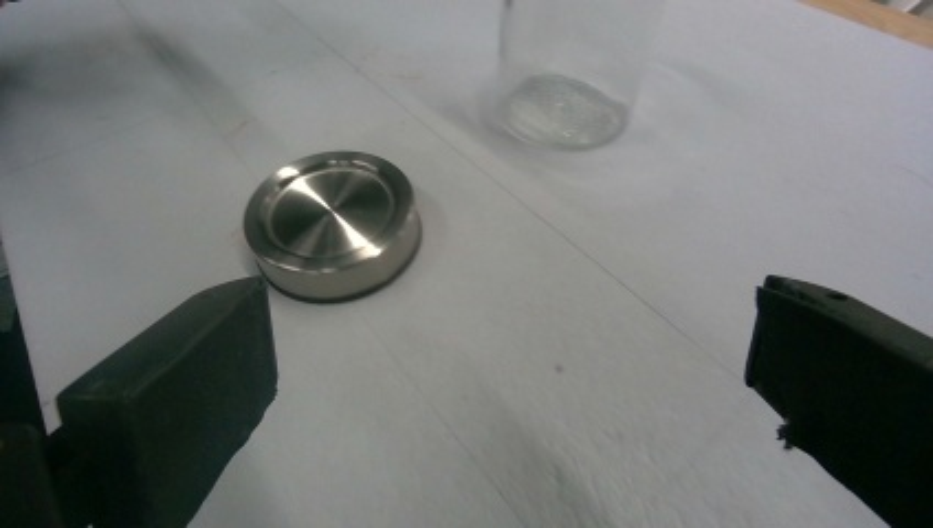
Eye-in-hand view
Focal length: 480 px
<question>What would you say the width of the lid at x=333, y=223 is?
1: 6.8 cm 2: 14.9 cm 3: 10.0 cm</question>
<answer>1: 6.8 cm</answer>
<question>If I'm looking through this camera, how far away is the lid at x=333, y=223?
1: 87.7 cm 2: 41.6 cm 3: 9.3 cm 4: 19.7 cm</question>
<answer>4: 19.7 cm</answer>
